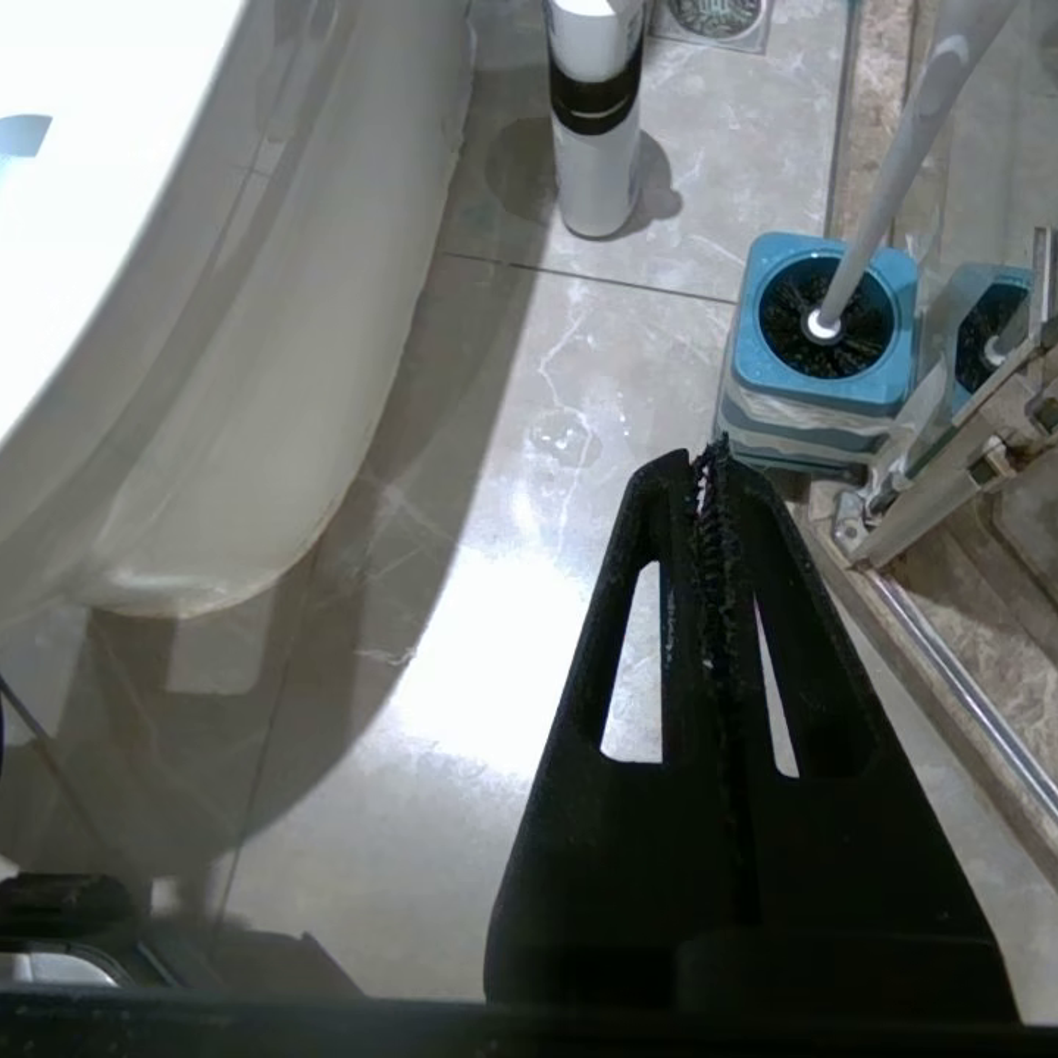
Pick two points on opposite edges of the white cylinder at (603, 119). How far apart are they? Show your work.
Real size ≈ 5.4 cm
Edge pixels: (554, 119), (638, 119)
Size in pixels = 638 − 554 = 84 px
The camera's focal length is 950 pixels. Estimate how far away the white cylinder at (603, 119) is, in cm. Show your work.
Distance from the camera = focal length × real size / size in pixels = 950 × 5.4 / 84 = 61.1 cm
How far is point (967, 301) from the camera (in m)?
0.445
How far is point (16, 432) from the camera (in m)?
0.284
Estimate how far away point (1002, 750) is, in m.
0.578
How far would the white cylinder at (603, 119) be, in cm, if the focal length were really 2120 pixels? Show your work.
Distance from the camera = focal length × real size / size in pixels = 2120 × 5.4 / 84 = 136.3 cm
